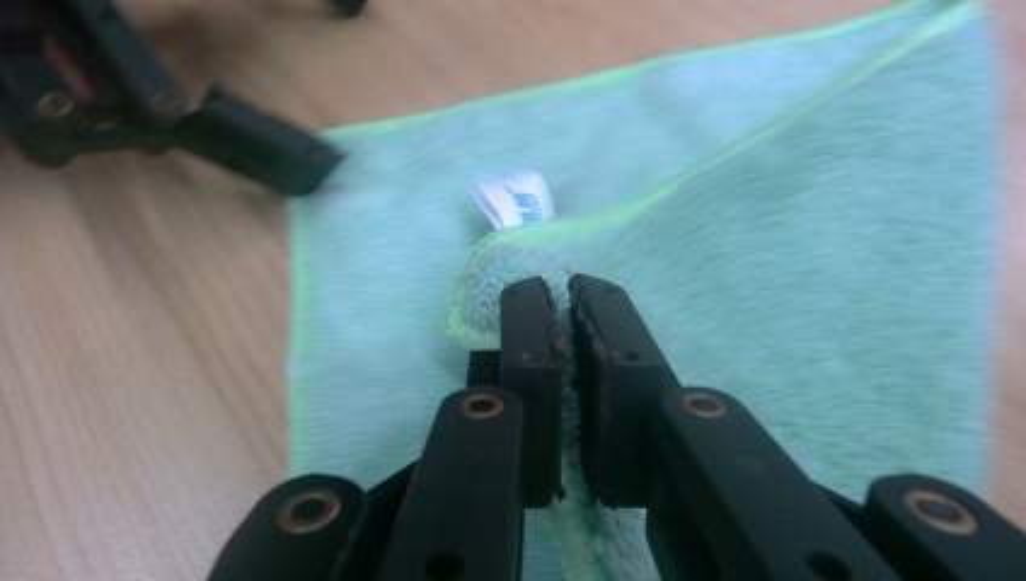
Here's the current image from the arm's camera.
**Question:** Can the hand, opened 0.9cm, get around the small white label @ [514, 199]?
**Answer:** no

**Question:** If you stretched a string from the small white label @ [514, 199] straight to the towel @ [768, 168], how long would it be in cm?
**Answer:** 8.1cm

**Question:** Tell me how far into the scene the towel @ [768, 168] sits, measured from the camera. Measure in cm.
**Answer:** 16.6cm

